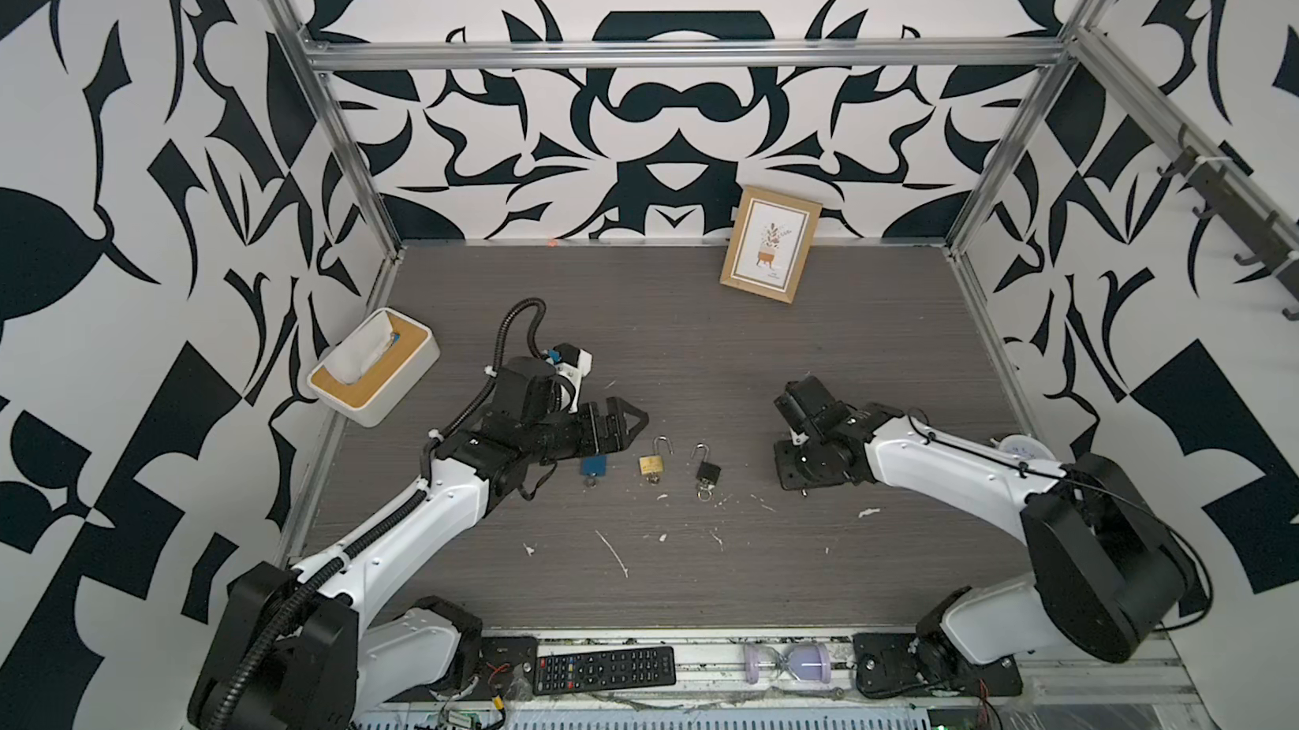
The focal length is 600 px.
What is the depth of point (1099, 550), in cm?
44.5
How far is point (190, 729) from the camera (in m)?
0.72
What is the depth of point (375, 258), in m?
1.26
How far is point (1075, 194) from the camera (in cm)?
95.6
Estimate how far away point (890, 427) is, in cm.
63.3
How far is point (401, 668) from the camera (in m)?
0.56
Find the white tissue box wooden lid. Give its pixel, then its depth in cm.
(359, 379), 97.4 cm
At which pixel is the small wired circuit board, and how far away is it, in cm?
(462, 727), 71.1 cm
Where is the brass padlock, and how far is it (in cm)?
(652, 466), 92.7 cm
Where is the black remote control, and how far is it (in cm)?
(581, 672), 73.8 cm
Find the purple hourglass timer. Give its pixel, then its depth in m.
(811, 662), 0.734 m
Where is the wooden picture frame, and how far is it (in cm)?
(772, 241), 111.6 cm
